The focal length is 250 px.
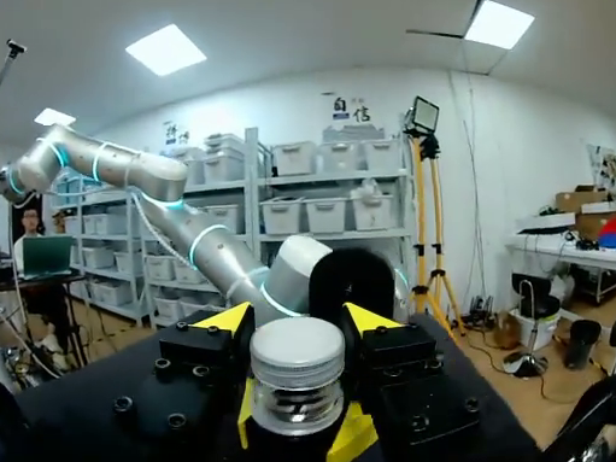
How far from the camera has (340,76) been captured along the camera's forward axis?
2188 mm

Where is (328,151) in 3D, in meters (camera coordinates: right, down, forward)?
(0.154, -0.590, 1.821)

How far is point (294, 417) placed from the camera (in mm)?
80

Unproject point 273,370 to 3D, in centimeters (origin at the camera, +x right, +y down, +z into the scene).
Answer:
(-1.2, 5.0, 8.1)

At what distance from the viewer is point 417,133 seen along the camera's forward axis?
1.515m

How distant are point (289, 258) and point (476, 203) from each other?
7.511 feet

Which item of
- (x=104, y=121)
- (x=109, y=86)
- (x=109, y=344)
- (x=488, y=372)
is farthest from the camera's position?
(x=104, y=121)

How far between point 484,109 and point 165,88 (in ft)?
11.324

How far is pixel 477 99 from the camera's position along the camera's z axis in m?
1.934

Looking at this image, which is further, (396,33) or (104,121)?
(104,121)

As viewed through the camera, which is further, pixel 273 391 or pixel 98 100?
pixel 98 100

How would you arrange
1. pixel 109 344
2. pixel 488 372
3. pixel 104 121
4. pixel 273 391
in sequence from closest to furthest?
pixel 273 391 → pixel 488 372 → pixel 109 344 → pixel 104 121

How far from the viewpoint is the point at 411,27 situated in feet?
4.852

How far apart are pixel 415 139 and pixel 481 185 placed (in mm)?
1032

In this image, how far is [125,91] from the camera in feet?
6.696

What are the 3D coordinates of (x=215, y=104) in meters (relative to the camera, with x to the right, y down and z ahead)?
(-1.013, -1.382, 2.404)

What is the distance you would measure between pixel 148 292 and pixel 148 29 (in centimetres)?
230.2

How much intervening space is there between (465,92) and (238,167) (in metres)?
2.377

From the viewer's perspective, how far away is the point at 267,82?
2.304 meters

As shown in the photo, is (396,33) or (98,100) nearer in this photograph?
(396,33)

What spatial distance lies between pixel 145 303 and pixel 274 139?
198.8cm

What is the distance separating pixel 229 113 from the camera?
2378 millimetres

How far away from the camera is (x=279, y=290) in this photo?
14.34 inches
